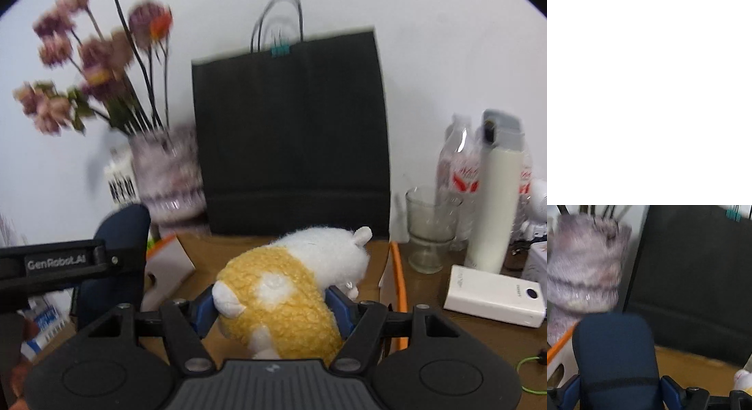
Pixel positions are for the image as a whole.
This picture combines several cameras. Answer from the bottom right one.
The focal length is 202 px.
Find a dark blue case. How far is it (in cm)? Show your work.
Position in the image: (616, 364)
Opposite edges: (580, 381), (658, 371)
Size in the image = sqrt((658 - 580)^2 + (381 - 371)^2) = 79 px
Real size ≈ 5.4 cm
Depth = focal length * real size / size in the image = 202 * 5.4 / 79 = 13.8 cm
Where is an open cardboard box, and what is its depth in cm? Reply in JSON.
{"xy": [691, 364], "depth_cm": 32.4}
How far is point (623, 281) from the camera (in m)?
0.354
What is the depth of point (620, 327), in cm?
14.9
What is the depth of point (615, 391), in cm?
12.3
